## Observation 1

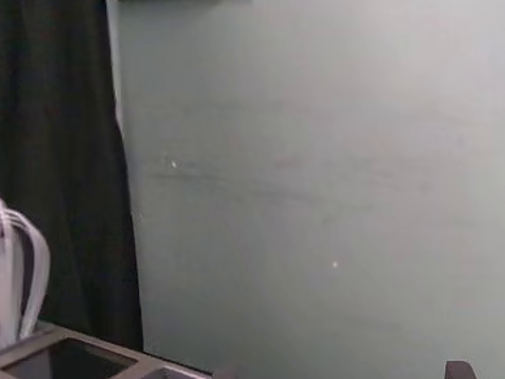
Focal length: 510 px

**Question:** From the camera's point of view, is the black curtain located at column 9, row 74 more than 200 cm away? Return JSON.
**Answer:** {"estimate": false}

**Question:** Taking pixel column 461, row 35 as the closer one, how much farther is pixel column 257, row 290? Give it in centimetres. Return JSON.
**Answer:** {"estimate_cm": 24.9}

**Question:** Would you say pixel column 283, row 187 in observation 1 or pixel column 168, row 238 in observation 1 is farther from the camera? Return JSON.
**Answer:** {"estimate": "pixel column 168, row 238 in observation 1"}

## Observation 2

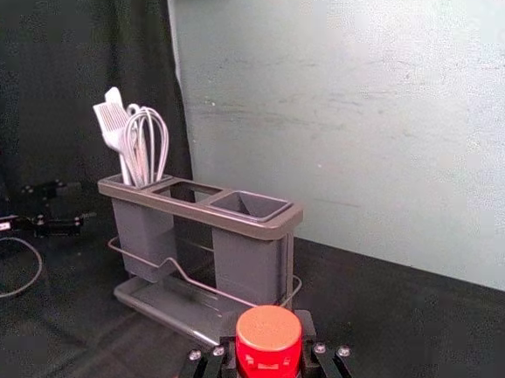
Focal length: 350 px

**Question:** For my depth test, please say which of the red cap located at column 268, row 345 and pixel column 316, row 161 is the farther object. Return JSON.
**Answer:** {"estimate": "pixel column 316, row 161"}

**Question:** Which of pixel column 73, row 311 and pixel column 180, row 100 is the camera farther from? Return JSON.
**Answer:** {"estimate": "pixel column 180, row 100"}

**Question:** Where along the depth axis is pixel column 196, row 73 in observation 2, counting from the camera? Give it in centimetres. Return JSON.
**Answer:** {"estimate_cm": 95.8}

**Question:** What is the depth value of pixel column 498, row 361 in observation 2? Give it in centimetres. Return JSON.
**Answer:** {"estimate_cm": 34.1}

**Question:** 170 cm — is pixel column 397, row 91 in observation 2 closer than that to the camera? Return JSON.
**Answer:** {"estimate": true}

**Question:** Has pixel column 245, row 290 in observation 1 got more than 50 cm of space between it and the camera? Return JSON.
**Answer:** {"estimate": true}

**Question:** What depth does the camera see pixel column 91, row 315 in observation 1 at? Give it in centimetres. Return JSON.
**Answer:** {"estimate_cm": 100.4}

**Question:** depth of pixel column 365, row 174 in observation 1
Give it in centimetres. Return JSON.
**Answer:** {"estimate_cm": 74.0}

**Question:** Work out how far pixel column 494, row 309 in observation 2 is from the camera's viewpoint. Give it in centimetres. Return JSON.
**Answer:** {"estimate_cm": 40.9}

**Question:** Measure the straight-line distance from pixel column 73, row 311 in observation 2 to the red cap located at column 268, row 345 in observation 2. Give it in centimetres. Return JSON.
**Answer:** {"estimate_cm": 38.1}

